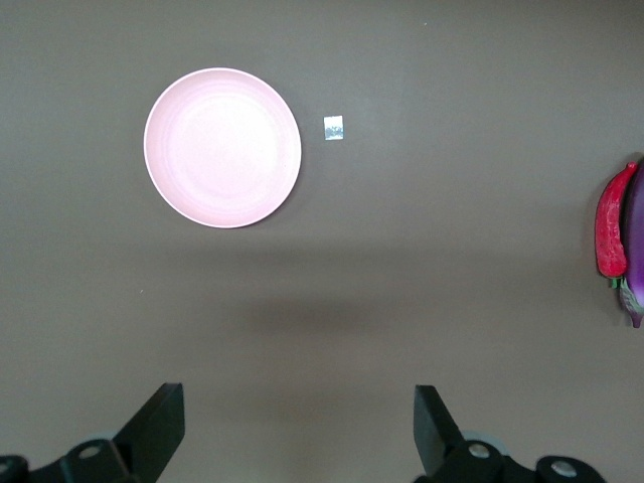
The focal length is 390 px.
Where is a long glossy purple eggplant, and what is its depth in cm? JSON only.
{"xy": [629, 291], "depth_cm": 54.2}
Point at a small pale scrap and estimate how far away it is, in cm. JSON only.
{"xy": [334, 126], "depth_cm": 51.5}
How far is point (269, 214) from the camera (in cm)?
53.2
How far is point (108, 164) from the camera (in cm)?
51.3
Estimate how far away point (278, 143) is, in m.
0.510
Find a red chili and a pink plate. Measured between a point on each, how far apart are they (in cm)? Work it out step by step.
Red chili: pixel (609, 249), depth ≈ 53.5 cm
Pink plate: pixel (222, 146), depth ≈ 50.9 cm
Difference across the image ≈ 54.4 cm
Depth difference = 53.5 - 50.9 = 2.6 cm
Distance = √(difference across the image² + depth difference²) = √(54.4² + 2.6²) = 54.5 cm
